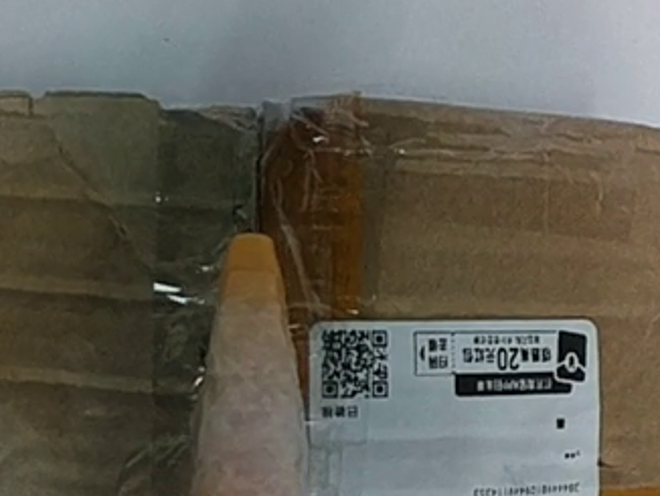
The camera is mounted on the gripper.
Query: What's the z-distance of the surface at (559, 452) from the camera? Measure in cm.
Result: Approximately 16.3cm.
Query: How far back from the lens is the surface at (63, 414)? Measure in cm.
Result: Approximately 15.3cm.
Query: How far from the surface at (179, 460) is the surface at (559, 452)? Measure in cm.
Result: Approximately 9.4cm.
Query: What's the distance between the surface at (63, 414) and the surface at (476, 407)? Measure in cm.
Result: Approximately 9.9cm.
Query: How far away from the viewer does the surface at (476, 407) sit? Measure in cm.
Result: Approximately 16.3cm.
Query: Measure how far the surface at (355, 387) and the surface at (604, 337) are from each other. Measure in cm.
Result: Approximately 6.7cm.
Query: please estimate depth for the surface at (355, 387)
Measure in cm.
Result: Approximately 16.1cm.
